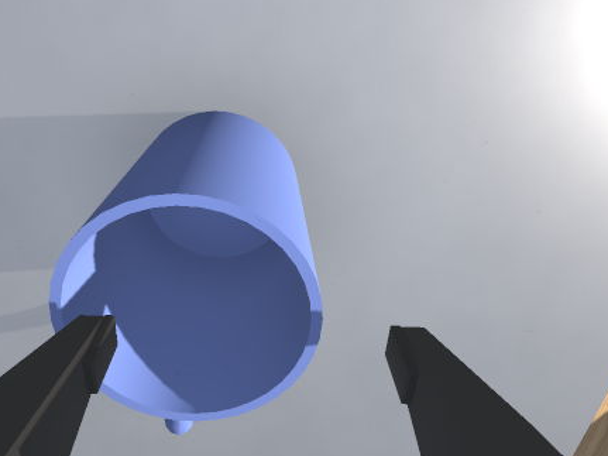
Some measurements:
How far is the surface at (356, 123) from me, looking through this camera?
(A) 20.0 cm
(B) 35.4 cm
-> (A)
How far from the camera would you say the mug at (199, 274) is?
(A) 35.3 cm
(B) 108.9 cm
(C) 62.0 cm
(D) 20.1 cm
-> (D)
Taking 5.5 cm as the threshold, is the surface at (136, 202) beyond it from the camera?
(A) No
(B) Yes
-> (B)
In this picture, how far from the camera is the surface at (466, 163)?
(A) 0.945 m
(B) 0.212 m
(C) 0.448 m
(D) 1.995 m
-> (B)
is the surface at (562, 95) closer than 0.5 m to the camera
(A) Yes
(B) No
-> (A)
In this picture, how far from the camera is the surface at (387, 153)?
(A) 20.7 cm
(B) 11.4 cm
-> (A)
